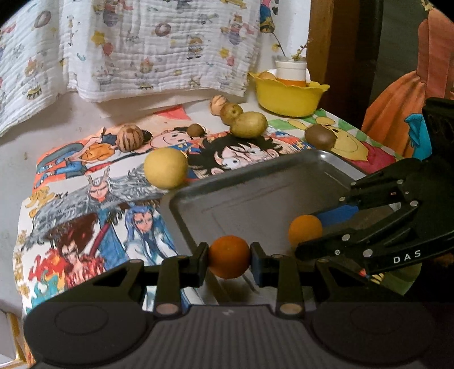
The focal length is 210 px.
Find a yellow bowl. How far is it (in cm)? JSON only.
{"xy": [294, 101], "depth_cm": 46.3}
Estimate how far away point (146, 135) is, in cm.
40.4
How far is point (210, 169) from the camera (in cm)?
31.8
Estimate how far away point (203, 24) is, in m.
0.358
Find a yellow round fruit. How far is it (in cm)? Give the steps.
Location: (166, 164)
Edge pixels: (165, 147), (165, 189)
Size in pixels = 189 − 147 = 42 px
Real size ≈ 5.4 cm
Distance from the camera = focal length × real size / size in pixels = 210 × 5.4 / 42 = 27.0 cm
